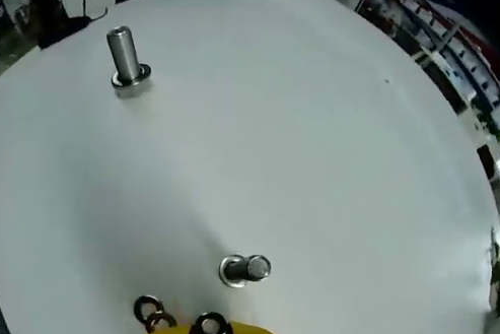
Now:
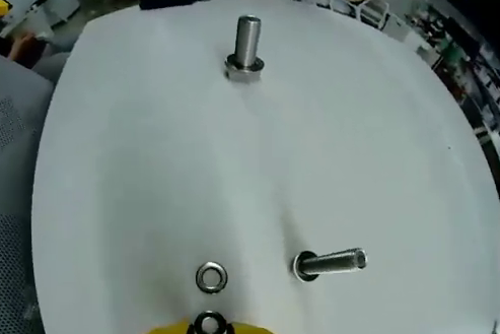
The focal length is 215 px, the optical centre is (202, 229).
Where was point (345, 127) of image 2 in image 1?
[254, 101]
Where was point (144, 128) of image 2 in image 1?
[53, 181]
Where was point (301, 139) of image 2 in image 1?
[204, 134]
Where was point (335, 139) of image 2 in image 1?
[243, 119]
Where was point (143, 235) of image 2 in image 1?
[78, 286]
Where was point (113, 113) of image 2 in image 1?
[27, 174]
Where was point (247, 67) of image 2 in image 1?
[135, 79]
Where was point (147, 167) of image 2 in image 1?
[64, 220]
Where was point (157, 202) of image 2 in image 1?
[80, 252]
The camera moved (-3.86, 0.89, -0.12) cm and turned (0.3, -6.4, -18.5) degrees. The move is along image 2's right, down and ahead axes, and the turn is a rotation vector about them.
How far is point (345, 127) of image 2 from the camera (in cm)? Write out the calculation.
Match in image 1: (254, 101)
Lens distortion: too large to triangulate
Depth ≈ 14.9 cm
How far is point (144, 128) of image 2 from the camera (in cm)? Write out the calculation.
Match in image 1: (53, 181)
Lens distortion: too large to triangulate
Depth ≈ 15.0 cm
